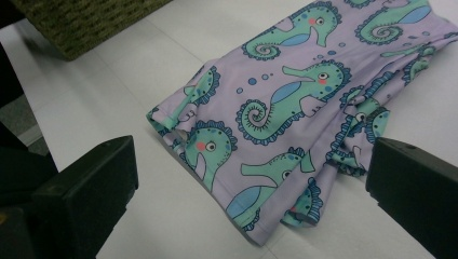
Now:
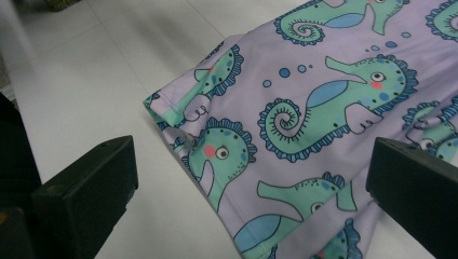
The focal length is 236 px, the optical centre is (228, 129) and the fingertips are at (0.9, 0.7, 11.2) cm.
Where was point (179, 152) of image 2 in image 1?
[177, 150]
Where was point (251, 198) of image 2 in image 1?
[236, 177]
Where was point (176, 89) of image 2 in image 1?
[171, 102]
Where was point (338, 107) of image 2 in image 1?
[295, 100]
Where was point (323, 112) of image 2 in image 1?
[283, 105]
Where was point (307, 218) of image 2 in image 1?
[280, 184]
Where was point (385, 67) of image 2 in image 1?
[327, 68]
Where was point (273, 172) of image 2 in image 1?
[252, 155]
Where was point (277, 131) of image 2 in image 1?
[251, 124]
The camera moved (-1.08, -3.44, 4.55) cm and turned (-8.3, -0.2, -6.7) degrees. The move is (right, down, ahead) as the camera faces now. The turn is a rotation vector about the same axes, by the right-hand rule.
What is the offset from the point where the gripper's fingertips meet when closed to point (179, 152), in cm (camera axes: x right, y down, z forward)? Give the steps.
Same point in image 1: (177, 150)
Lens distortion: small
Without the rotation = (177, 150) rotated by (8.3, 0.2, 6.7) degrees = (178, 110)
Shift in y = 110 - 152 = -42 px
Pixels from centre = 110 - 129 = -19 px
Depth = (focal length * move down - pixels from centre * move ahead) / shift = (236 * (-3.44) - (-19) * 4.55) / (-42) = (-811.84 - (-86.45)) / (-42) = -725.39 / (-42) = 17.3 cm
Right of the camera = (x - centre x) * depth / focal length = (179 - 228) * 17.3 / 236 = -3.6 cm
Down from the camera = (y - centre y) * depth / focal length = (152 - 129) * 17.3 / 236 = 1.7 cm
Offset = (right, down, depth) - fingertips = (-3.6, 1.7, 17.3) - (0.9, 0.7, 11.2) = (-4.5, 1.0, 6.1) cm
Between the fingers? no
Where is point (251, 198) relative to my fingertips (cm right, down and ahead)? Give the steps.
Same point in image 1: (236, 177)
Lens distortion: small
Without the rotation = (236, 177) rotated by (8.3, 0.2, 6.7) degrees = (233, 143)
Shift in y = 143 - 198 = -55 px
Pixels from centre = 143 - 129 = 14 px
Depth = (focal length * move down - pixels from centre * move ahead) / shift = (236 * (-3.44) - 14 * 4.55) / (-55) = (-811.84 - 63.7) / (-55) = -875.54 / (-55) = 15.9 cm
Right of the camera = (x - centre x) * depth / focal length = (251 - 228) * 15.9 / 236 = 1.5 cm
Down from the camera = (y - centre y) * depth / focal length = (198 - 129) * 15.9 / 236 = 4.6 cm
Offset = (right, down, depth) - fingertips = (1.5, 4.6, 15.9) - (0.9, 0.7, 11.2) = (0.6, 3.9, 4.7) cm
Between the fingers? no
